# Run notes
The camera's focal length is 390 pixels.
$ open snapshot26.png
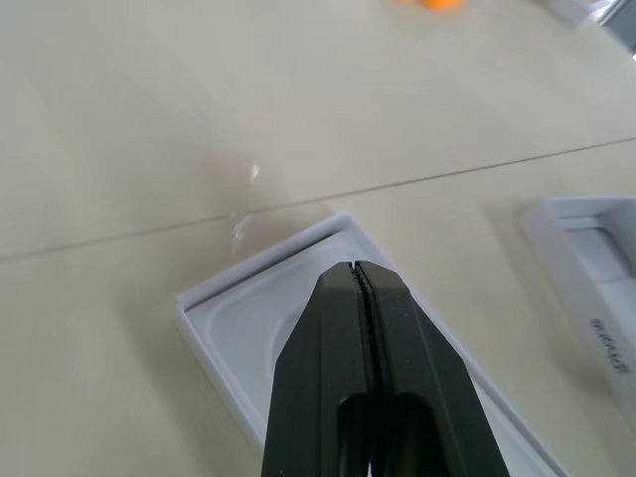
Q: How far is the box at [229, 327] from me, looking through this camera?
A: approx. 153 mm
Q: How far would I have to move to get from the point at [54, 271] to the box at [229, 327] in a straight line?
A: approx. 68 mm
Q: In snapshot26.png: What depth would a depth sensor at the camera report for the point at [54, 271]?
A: approx. 144 mm
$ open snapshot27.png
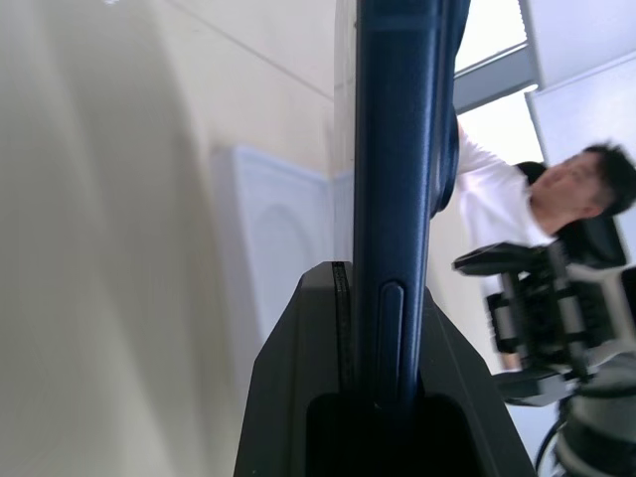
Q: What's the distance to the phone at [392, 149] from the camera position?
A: approx. 54 mm
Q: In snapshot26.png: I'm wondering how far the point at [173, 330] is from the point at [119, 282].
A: approx. 28 mm
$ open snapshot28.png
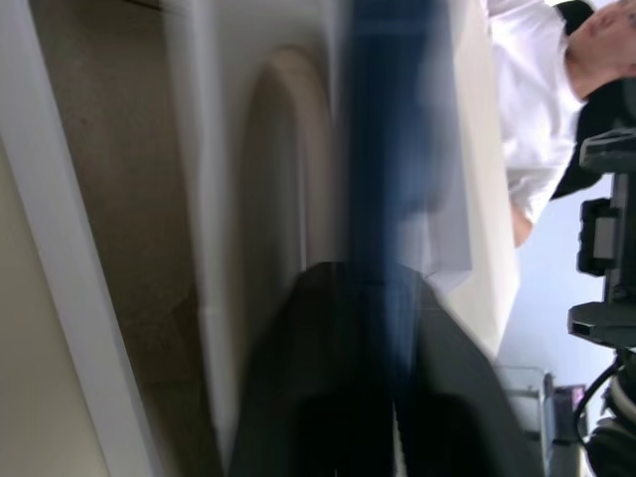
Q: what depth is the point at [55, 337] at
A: approx. 74 mm
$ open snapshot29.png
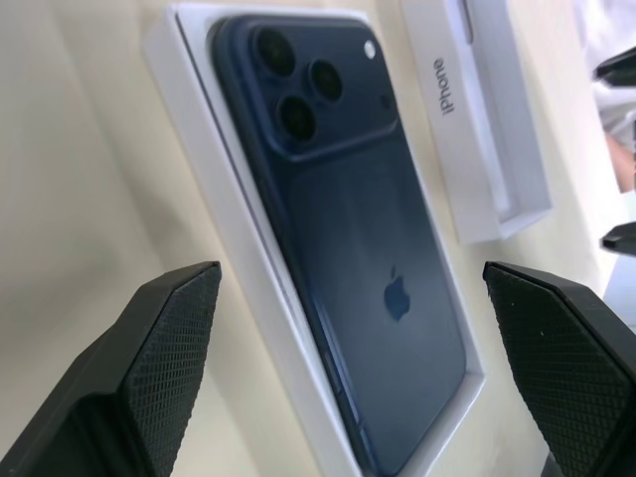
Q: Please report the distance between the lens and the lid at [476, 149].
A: approx. 217 mm
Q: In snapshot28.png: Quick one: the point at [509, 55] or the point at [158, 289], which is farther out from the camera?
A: the point at [509, 55]
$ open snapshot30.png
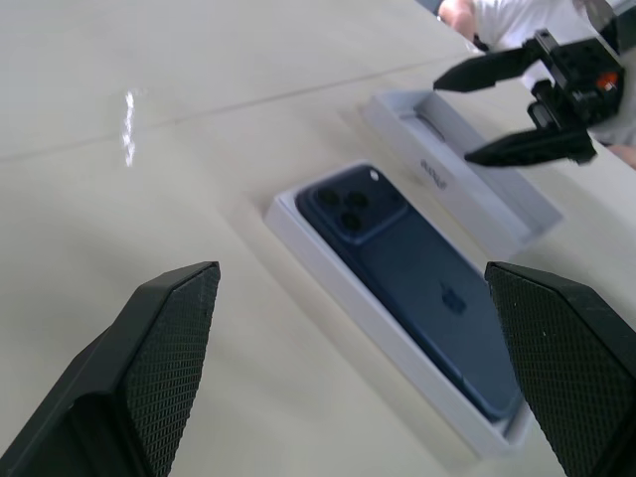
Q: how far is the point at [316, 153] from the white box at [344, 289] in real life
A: approx. 120 mm
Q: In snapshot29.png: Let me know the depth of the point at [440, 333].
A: approx. 156 mm
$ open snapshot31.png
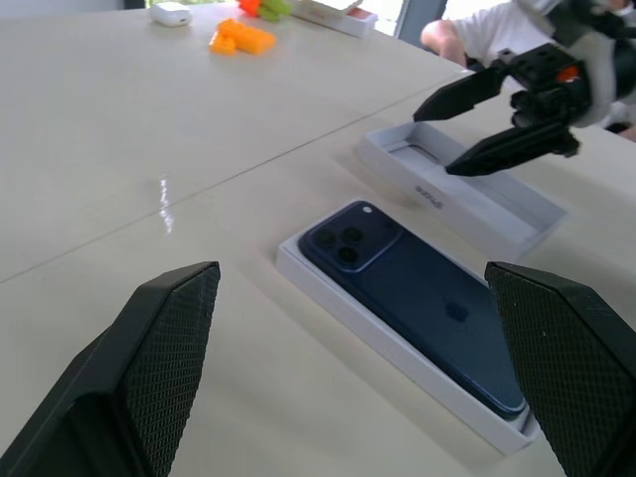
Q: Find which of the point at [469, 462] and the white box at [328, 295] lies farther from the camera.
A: the white box at [328, 295]
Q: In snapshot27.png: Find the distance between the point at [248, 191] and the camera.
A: approx. 206 mm
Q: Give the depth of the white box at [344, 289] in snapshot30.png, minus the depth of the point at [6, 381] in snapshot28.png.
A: 142 mm
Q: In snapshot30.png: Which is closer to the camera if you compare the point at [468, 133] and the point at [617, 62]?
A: the point at [617, 62]
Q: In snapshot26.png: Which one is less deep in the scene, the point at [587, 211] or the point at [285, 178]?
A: the point at [285, 178]
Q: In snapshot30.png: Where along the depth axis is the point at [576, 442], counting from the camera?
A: approx. 67 mm
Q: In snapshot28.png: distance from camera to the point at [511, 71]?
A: approx. 912 mm
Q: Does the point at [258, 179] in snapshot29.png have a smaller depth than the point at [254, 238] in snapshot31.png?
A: yes
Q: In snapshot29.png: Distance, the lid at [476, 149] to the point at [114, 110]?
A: approx. 183 mm
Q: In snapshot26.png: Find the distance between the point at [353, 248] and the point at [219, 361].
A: approx. 82 mm
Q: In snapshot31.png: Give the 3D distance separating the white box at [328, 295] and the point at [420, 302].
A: approx. 56 mm
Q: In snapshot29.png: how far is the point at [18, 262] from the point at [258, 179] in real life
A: approx. 58 mm
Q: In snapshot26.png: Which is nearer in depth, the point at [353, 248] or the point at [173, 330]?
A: the point at [173, 330]
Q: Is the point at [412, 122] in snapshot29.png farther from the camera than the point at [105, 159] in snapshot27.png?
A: yes
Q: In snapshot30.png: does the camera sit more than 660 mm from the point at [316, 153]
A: no
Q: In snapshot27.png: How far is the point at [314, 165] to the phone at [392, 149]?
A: approx. 228 mm
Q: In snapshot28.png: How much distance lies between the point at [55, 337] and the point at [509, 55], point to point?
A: approx. 1070 mm
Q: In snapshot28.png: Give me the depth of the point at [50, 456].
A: approx. 74 mm
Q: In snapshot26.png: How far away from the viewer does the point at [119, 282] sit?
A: approx. 149 mm
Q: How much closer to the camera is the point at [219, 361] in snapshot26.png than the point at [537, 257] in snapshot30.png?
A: 180 mm
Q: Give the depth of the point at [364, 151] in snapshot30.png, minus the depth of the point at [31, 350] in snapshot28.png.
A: 246 mm
